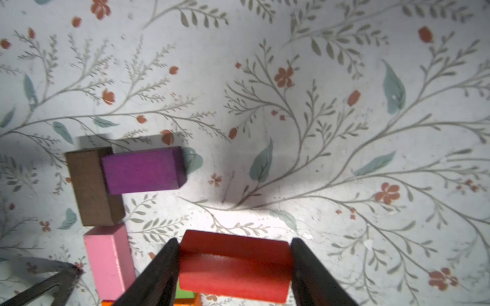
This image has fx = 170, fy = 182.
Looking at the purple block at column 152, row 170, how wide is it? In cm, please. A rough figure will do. 3
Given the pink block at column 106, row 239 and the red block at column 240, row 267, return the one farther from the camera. pink block
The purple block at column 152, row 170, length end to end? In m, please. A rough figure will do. 0.06
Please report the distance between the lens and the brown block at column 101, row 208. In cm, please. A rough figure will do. 14
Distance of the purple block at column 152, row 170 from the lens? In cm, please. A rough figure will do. 13
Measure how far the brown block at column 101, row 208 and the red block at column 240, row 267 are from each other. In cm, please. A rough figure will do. 12
